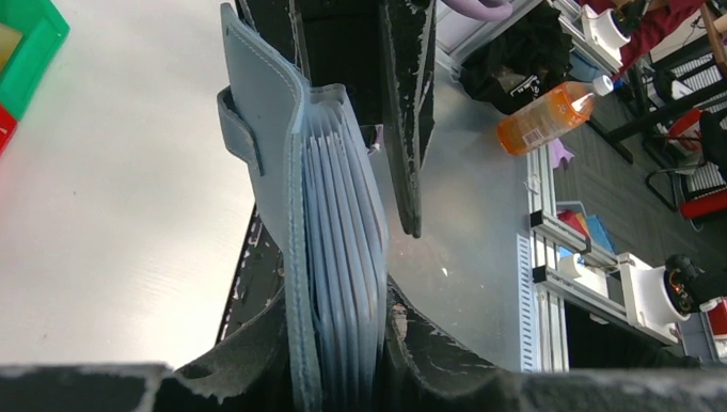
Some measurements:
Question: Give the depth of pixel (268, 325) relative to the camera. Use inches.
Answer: About 3.8 in

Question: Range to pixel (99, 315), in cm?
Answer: About 40.2 cm

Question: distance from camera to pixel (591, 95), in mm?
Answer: About 805 mm

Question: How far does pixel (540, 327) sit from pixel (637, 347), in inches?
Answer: About 15.1 in

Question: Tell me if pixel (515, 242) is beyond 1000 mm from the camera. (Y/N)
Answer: N

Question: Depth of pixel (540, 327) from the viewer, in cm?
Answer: About 77.2 cm

